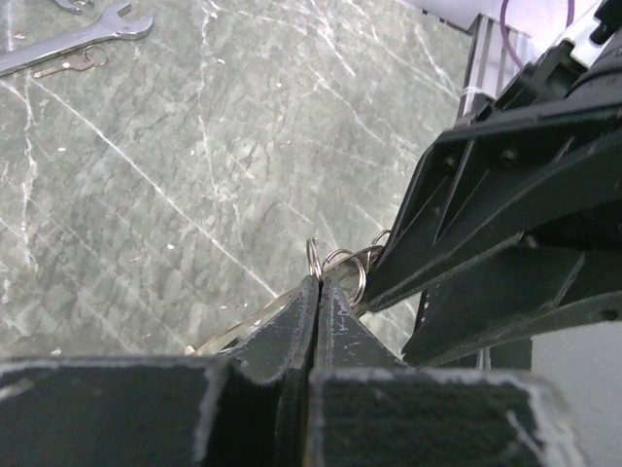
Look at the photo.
From the viewpoint of this photo, the spot at [445, 53] is 0.574 meters away.
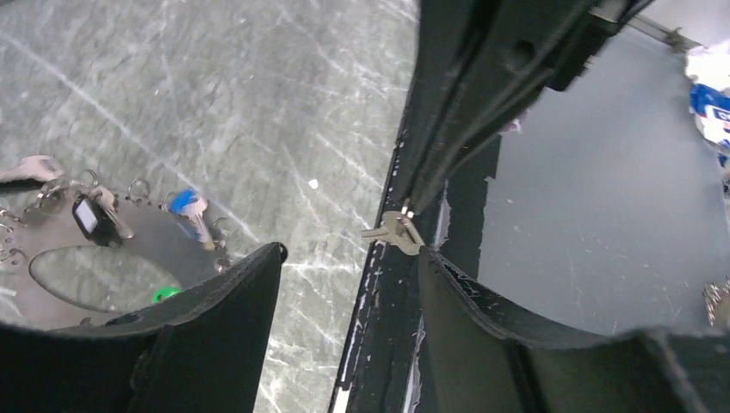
From the viewpoint of this photo, the spot at [633, 45] is 0.623 meters away.
